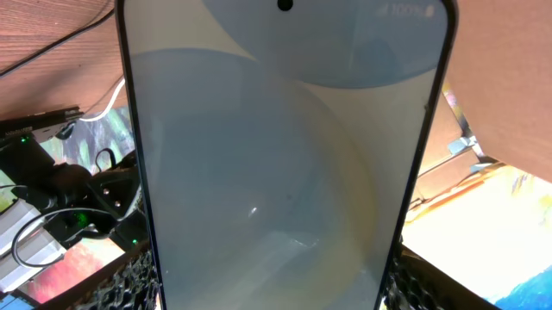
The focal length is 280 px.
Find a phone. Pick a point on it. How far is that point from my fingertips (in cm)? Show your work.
Where the fingertips would meet: at (274, 254), depth ≈ 9.5 cm
Phone: at (282, 87), depth ≈ 6.8 cm
Forward = object depth - fingertip depth = 6.8 - 9.5 = -2.7 cm
Right of the fingertips ≈ 0.2 cm
Down from the fingertips ≈ -5.0 cm
Total distance = sqrt(forward^2 + right^2 + down^2) = sqrt((-2.7)^2 + 0.2^2 + (-5.0)^2) = 5.7 cm
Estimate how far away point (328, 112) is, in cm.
7.1
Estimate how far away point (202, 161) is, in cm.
7.4
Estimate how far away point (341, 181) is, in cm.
7.7
